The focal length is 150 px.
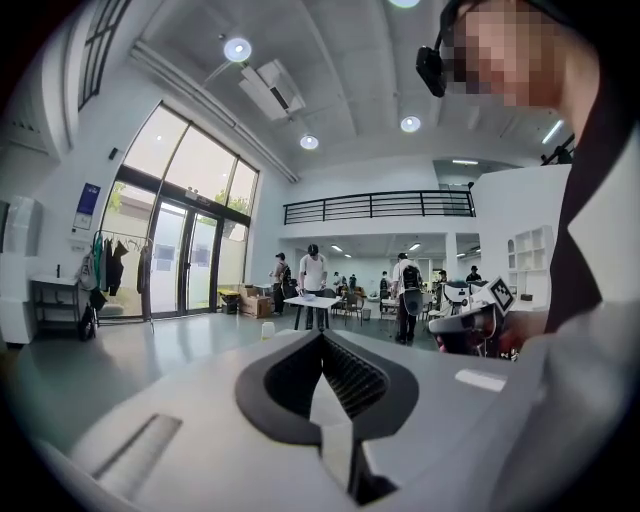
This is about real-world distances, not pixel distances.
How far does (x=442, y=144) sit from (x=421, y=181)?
1.692 metres

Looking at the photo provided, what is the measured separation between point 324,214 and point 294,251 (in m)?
2.057

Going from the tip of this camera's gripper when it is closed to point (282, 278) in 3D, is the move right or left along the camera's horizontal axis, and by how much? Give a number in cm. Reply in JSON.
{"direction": "left", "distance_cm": 93.1}

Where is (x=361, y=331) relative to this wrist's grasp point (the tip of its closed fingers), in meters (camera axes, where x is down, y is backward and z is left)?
(1.465, -2.646, -0.834)

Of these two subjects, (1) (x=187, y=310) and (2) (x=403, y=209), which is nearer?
(1) (x=187, y=310)

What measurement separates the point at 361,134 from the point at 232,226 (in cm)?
513.4

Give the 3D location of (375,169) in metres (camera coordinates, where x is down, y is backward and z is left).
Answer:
(-2.727, -4.251, -1.787)

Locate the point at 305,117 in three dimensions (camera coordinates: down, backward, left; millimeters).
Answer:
(-4234, -3667, 416)

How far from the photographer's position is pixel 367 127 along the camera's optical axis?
3.978 metres

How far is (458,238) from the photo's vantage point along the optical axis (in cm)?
367.6

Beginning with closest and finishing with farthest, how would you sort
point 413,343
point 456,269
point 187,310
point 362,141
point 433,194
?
point 413,343 < point 187,310 < point 456,269 < point 433,194 < point 362,141

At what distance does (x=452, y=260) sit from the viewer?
312.6 cm

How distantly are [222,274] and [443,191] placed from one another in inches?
252.02

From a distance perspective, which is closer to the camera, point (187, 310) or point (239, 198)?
point (187, 310)

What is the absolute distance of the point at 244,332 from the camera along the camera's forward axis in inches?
92.80

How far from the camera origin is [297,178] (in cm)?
515.4

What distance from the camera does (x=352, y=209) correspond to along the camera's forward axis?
4.344 m

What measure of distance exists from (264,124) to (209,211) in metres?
3.324

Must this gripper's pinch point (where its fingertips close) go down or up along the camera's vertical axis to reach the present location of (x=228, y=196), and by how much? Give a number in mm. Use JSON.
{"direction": "up", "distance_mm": 1599}

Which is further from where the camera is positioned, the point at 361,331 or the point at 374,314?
the point at 374,314

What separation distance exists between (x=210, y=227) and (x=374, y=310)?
17.211 feet

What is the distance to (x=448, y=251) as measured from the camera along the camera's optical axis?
3.186 m

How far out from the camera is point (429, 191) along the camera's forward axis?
3562 mm

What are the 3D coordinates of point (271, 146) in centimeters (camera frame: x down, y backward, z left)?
(-352.6, -414.7, 153.8)

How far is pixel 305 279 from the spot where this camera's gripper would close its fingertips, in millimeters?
2641

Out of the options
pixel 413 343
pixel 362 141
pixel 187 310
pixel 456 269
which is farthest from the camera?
pixel 362 141

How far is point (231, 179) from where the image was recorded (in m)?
3.501
